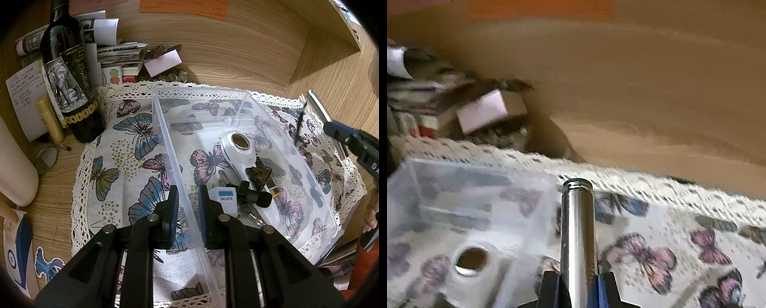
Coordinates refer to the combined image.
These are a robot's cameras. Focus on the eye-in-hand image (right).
the silver metal tube located at (578,256) or the box located at (441,185) farther away = the box
viewer distance to the spot at pixel (415,43) = 41 cm
point-to-point distance the silver metal tube located at (578,256)–the spot at pixel (473,104) = 30 cm
true distance the spot at pixel (457,55) to the box located at (441,185) = 23 cm
